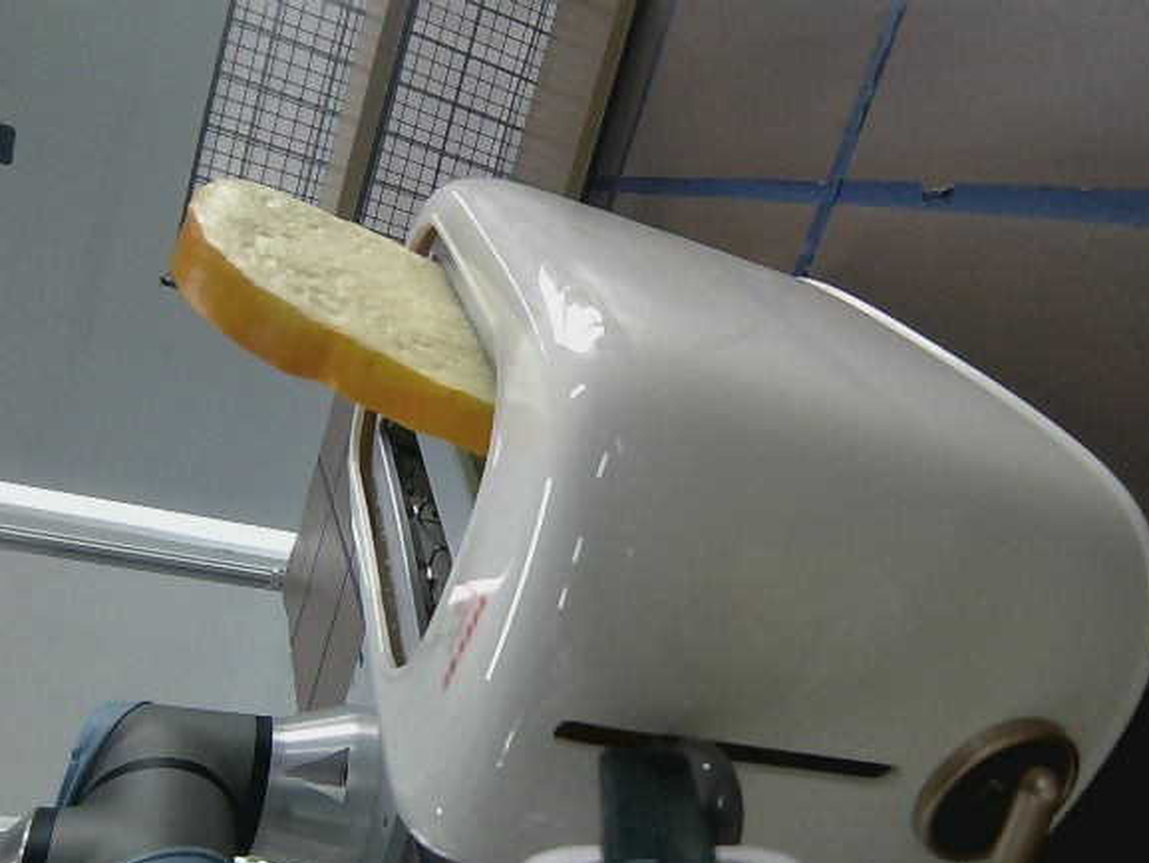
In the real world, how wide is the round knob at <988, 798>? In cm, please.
2.7 centimetres
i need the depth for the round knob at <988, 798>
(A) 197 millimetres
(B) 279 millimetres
(A) 197 millimetres
